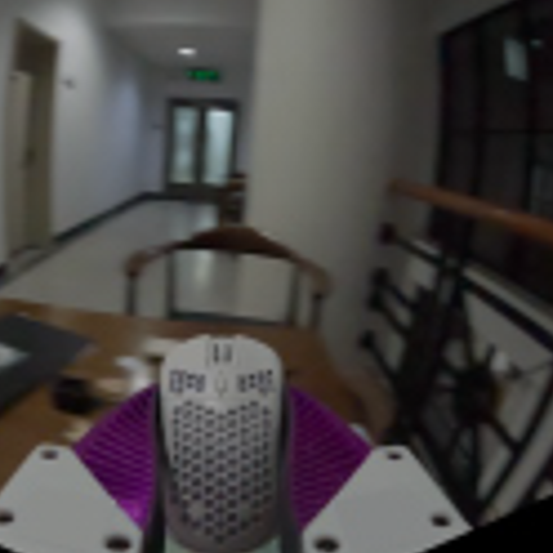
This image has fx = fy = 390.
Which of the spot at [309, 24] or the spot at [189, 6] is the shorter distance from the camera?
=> The spot at [309, 24] is the nearer one.
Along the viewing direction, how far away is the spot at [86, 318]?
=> Approximately 71 centimetres.
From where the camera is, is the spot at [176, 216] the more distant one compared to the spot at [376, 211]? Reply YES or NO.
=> YES.
